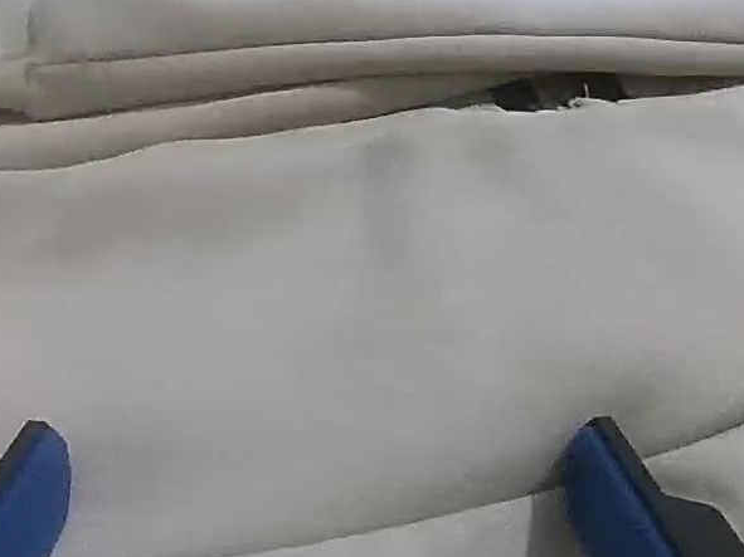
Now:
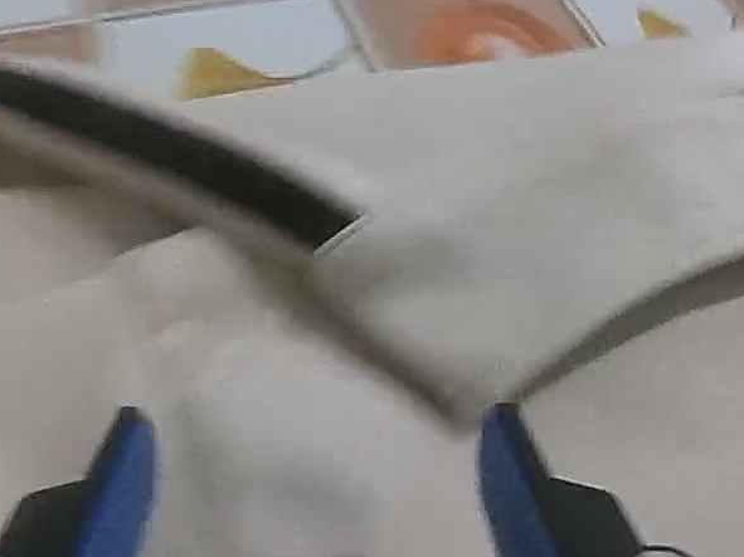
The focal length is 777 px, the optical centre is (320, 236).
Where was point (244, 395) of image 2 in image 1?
out of view
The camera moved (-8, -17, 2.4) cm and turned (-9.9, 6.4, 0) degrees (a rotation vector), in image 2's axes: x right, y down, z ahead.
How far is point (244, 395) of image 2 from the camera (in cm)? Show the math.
In image 1: out of view, so can't triangulate
Depth ≈ 16.8 cm
